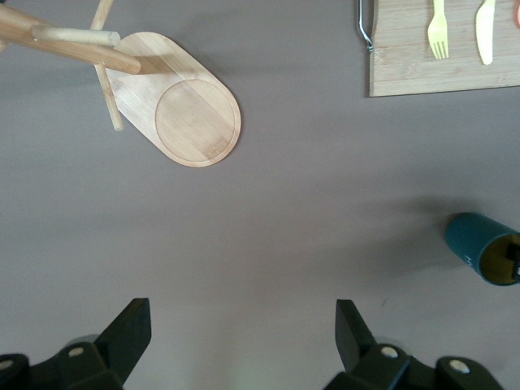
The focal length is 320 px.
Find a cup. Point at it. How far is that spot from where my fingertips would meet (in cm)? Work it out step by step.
Where the fingertips would meet: at (242, 317), depth ≈ 16.4 cm
Cup: at (478, 243), depth ≈ 45.1 cm
Forward = object depth - fingertip depth = 45.1 - 16.4 = 28.7 cm
Right of the fingertips ≈ 32.3 cm
Down from the fingertips ≈ 0.3 cm
Distance = √(forward² + right² + down²) = √(28.7² + 32.3² + 0.3²) = 43.2 cm
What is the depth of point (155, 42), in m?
0.443
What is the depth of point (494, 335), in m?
0.593
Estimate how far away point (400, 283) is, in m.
0.562
